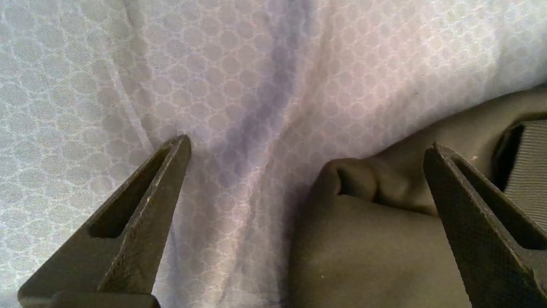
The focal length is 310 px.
### How far off is the surface at [242, 303] from whoever took this picture, in metres? Return JSON.
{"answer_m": 0.136}

### closer one? the surface at [280, 280] / the surface at [132, 218]
Return JSON.
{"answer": "surface at [132, 218]"}

### Which is farther away in this picture, the surface at [435, 269] or the surface at [342, 201]? Return JSON.
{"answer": "surface at [435, 269]"}

### In three-dimensional space, how far apart are the surface at [242, 303] and the surface at [132, 218], in metres? Return JSON.
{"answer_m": 0.078}

### distance from camera to the surface at [256, 104], in metres? Return JSON.
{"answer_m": 0.125}

### What distance separates the surface at [299, 157] from the camera, in metres? Return JSON.
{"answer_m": 0.135}

